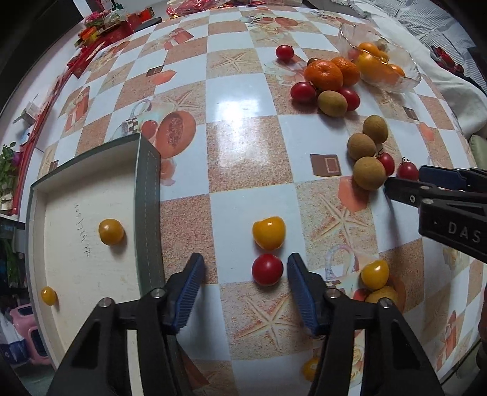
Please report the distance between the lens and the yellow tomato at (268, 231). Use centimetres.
11.1 cm.
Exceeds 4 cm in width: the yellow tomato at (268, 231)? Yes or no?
No.
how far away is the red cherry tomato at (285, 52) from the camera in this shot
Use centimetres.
Close to 15.6 cm.
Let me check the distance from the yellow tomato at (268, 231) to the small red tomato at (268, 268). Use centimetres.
That's roughly 2.3 cm.
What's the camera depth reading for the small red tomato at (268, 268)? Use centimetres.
Roughly 10.9 cm from the viewpoint.
